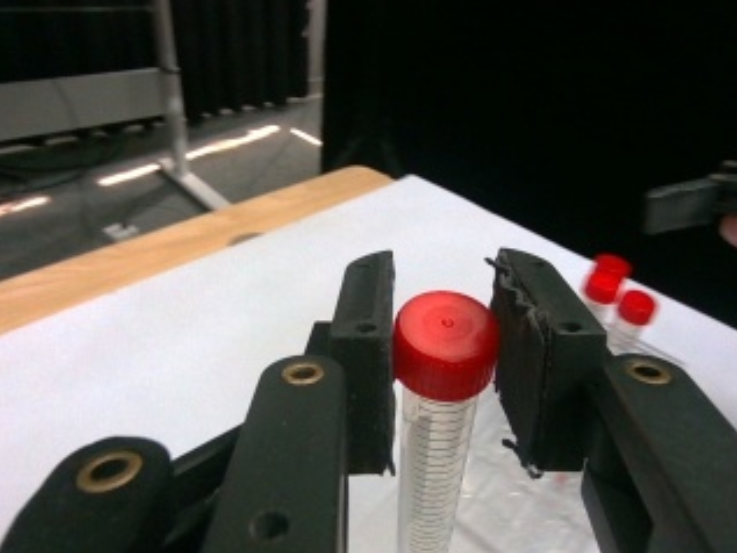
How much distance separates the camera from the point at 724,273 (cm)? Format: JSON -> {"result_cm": 87.8}
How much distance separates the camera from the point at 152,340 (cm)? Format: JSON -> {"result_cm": 39.7}
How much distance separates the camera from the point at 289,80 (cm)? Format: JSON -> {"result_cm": 259.4}
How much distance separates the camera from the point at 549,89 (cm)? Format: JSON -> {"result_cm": 103.8}
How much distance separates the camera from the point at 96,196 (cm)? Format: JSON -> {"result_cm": 174.4}
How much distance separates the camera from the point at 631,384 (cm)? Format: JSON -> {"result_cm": 6.5}
